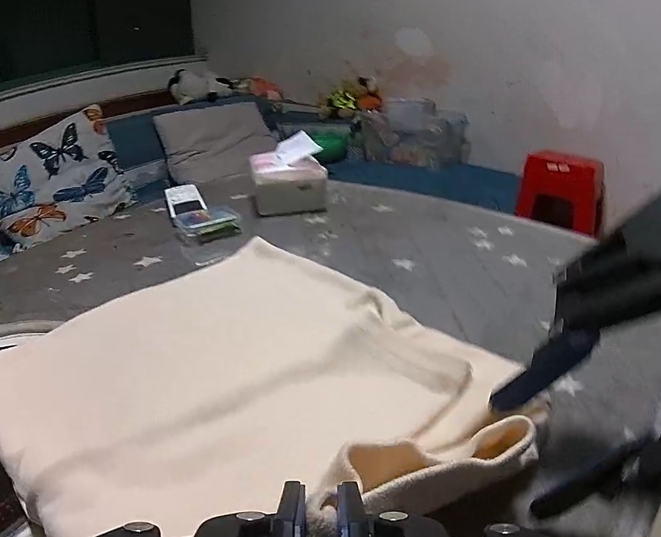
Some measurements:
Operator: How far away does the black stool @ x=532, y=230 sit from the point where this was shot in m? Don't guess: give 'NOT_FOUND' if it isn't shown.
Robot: NOT_FOUND
Operator: Give a pixel on a red stool, and its distance along the optical axis in m. Don't guess: give 'NOT_FOUND' if it isn't shown.
Robot: x=559, y=188, 1.761 m
